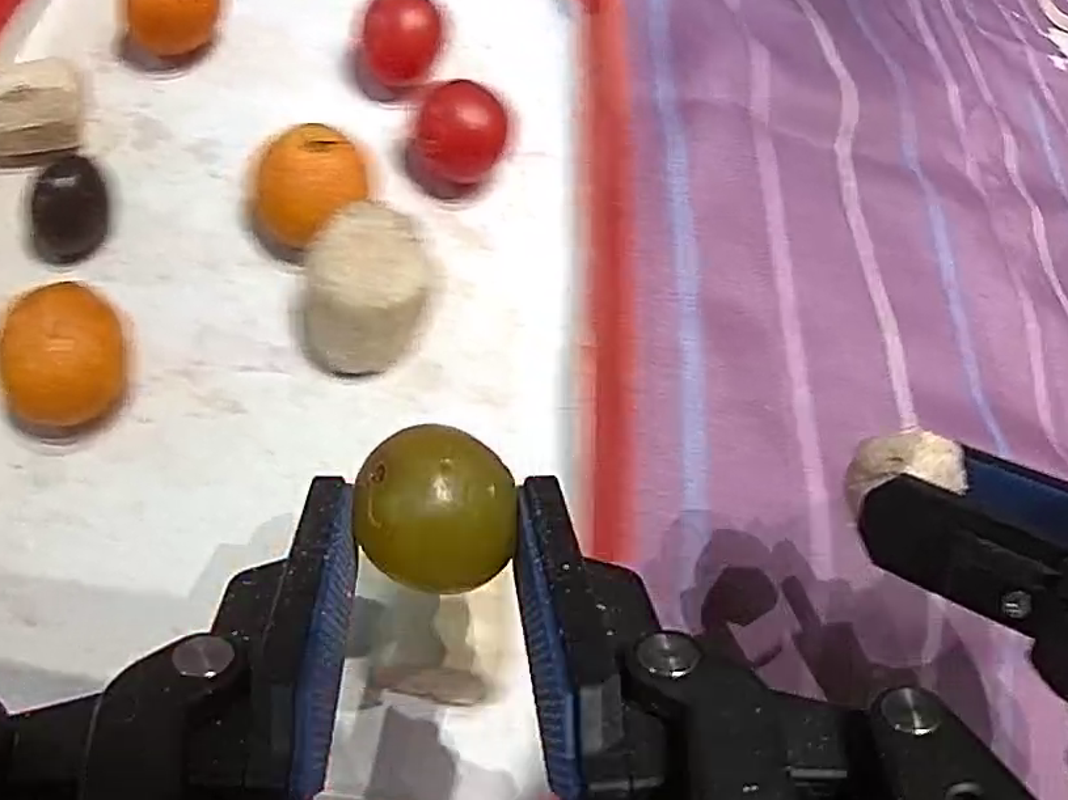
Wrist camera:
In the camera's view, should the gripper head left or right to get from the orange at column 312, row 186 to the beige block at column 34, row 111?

Left.

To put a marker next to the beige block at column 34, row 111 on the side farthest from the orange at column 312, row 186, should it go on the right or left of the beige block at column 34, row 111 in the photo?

Left.

